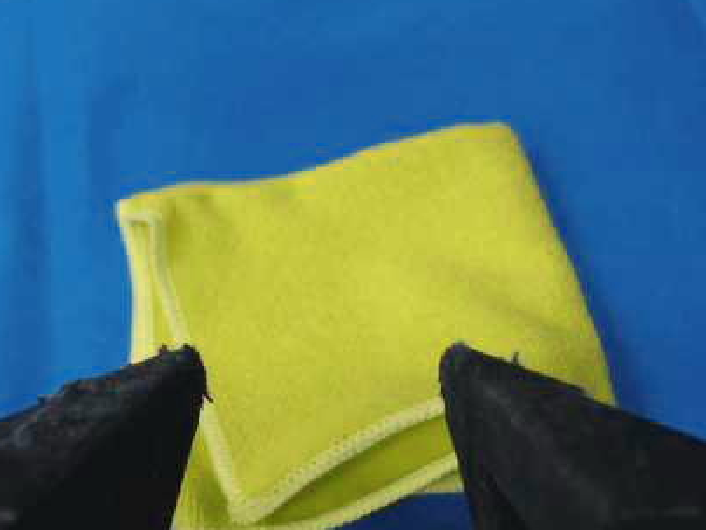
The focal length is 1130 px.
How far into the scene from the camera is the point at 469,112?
452 millimetres

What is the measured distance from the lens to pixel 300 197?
0.409 m

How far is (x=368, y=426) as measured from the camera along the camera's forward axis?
33.1 centimetres

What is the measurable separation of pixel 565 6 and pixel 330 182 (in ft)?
0.489

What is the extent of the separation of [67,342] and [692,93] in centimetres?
25.4

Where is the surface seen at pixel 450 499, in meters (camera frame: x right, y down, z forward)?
(0.029, 0.071, 0.339)

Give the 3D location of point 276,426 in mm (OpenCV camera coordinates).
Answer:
(-23, 49, 344)

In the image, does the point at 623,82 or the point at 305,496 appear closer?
the point at 305,496

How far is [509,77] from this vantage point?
463mm

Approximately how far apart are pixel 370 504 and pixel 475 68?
0.212 metres

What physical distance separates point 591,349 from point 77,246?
7.64 inches

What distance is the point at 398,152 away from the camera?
0.414 meters

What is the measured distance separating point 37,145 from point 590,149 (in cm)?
22.2

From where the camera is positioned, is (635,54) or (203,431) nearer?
(203,431)

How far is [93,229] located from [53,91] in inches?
3.58

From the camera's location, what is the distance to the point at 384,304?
0.375 meters

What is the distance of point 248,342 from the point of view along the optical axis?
368mm

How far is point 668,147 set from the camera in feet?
1.395

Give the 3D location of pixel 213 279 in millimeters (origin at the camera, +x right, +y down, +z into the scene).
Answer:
(-47, 5, 384)

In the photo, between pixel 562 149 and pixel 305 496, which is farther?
pixel 562 149

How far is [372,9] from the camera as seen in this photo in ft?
1.655
